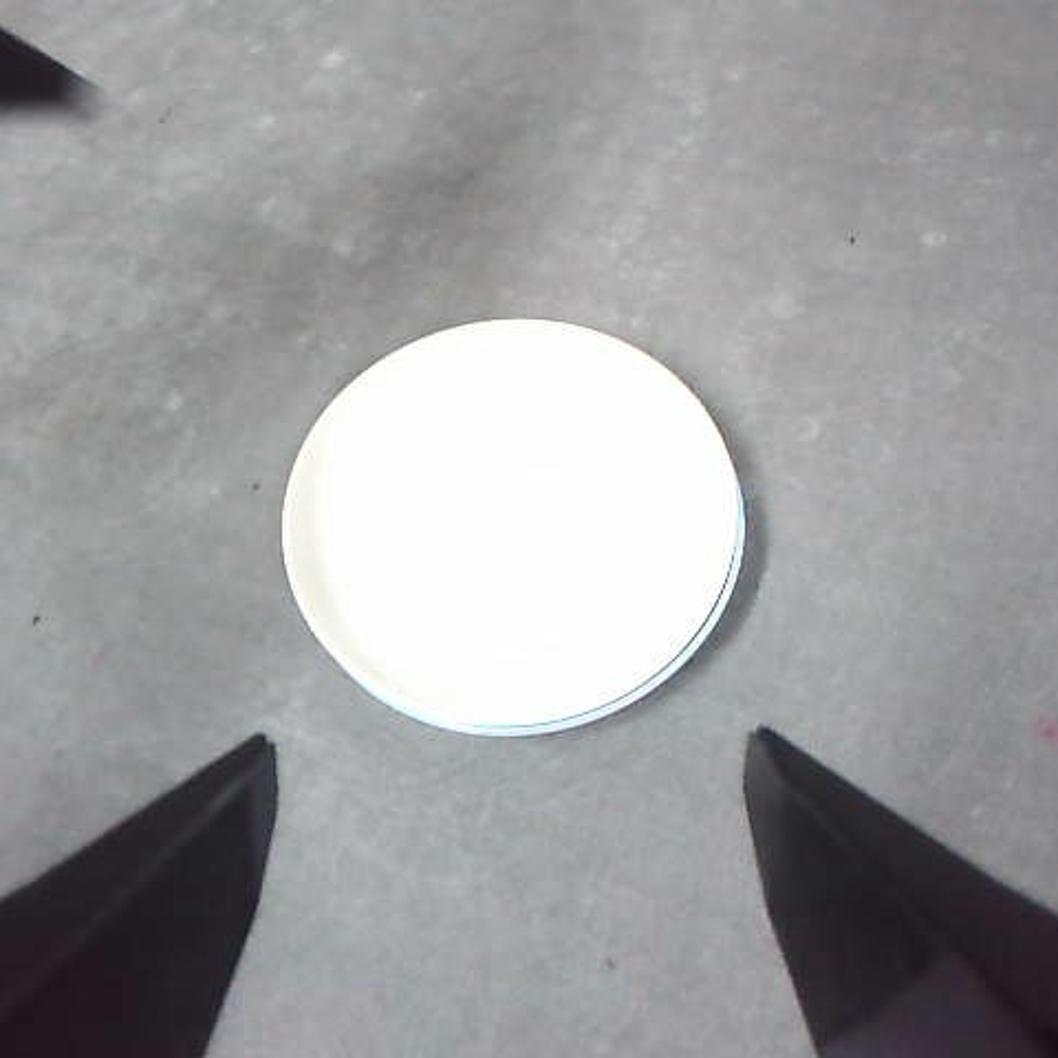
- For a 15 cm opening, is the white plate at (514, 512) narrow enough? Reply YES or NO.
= NO
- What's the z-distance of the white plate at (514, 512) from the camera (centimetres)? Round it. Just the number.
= 47
